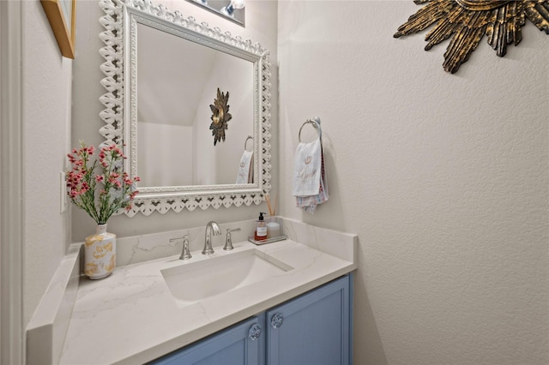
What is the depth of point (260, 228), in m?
1.30
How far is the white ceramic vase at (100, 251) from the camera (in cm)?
83.3
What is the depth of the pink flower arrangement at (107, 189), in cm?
86.0
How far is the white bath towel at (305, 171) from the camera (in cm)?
115.5
